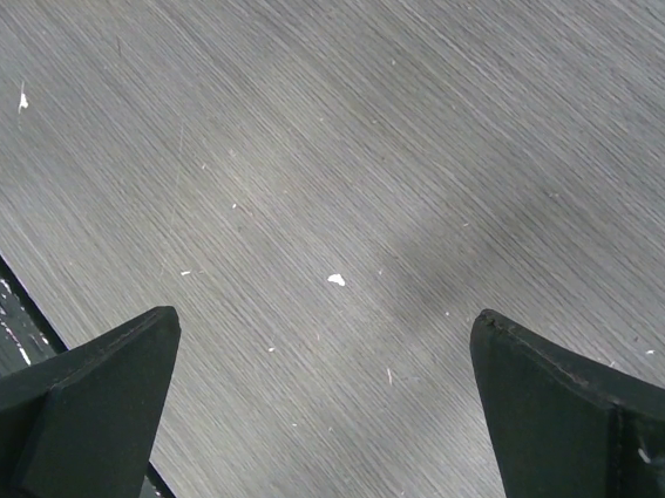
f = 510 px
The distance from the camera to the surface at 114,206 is 14in.
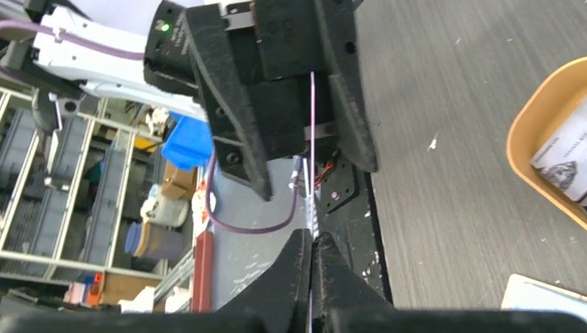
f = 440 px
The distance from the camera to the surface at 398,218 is 19in.
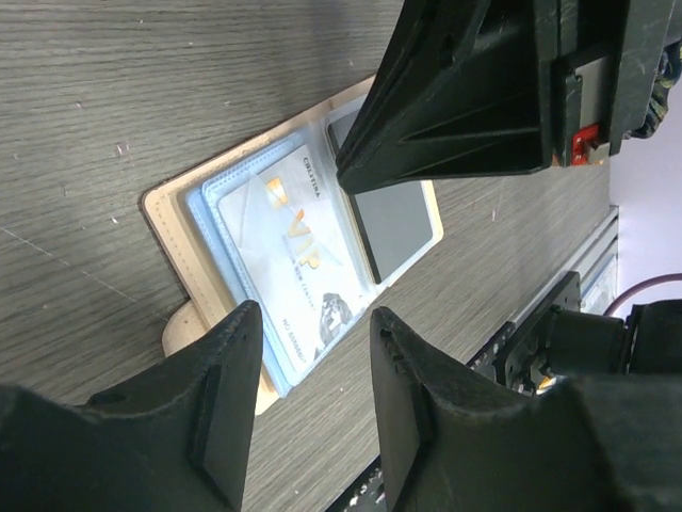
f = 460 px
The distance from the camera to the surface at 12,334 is 5in.
